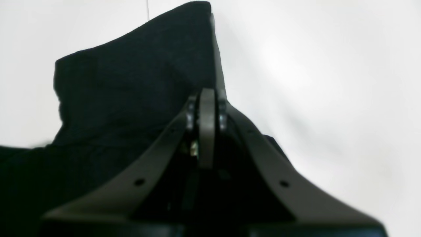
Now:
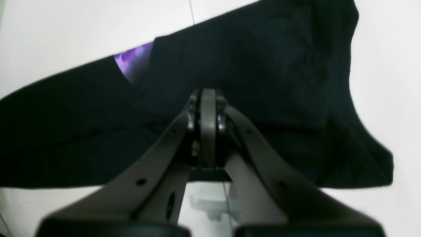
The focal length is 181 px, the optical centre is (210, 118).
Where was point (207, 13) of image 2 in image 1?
hidden
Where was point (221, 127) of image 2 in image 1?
moved
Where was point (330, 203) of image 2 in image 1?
on the gripper
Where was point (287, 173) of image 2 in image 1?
on the gripper
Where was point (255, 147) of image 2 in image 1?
on the gripper
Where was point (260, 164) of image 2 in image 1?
on the gripper
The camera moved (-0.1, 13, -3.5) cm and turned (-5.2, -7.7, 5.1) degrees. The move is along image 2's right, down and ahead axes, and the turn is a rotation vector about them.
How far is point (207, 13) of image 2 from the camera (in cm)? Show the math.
Same point in image 1: hidden, so can't triangulate
Estimated depth ≈ 21.5 cm
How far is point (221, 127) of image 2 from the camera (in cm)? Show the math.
Same point in image 1: it moved, so can't triangulate
Estimated depth ≈ 9.6 cm
